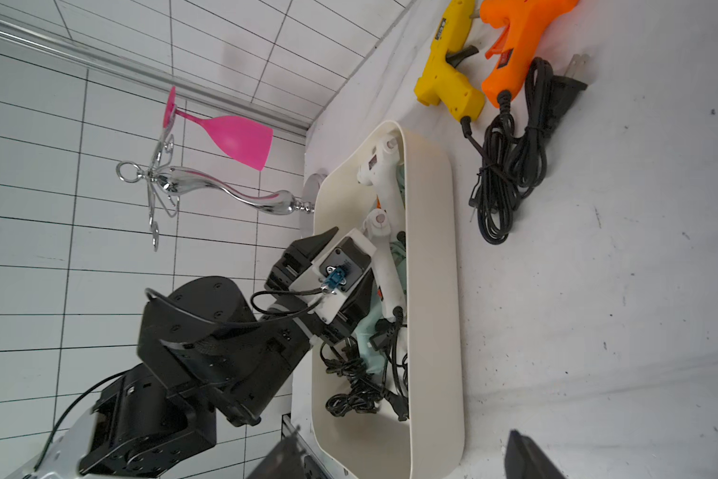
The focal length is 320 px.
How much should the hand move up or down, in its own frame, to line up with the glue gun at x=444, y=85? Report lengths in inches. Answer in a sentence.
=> The up/down move of the end effector in its own frame that lines it up with the glue gun at x=444, y=85 is 4.1 inches up.
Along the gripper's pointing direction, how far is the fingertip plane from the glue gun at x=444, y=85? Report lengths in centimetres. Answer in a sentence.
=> For the fingertips to be even with the glue gun at x=444, y=85, the arm must advance 33.9 centimetres.
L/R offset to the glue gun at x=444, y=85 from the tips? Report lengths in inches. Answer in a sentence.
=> Measured left/right from the fingertips, the glue gun at x=444, y=85 sits 1.6 inches right.
